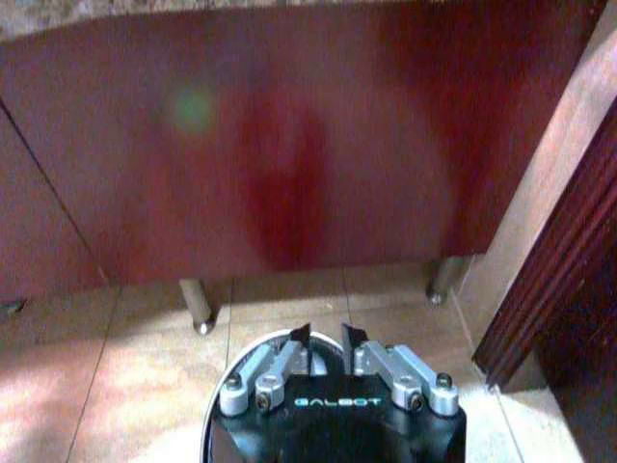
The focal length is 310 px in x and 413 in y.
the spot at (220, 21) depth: 38.2 cm
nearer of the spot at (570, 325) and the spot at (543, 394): the spot at (570, 325)
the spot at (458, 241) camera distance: 66.3 cm
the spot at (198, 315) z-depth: 78.6 cm
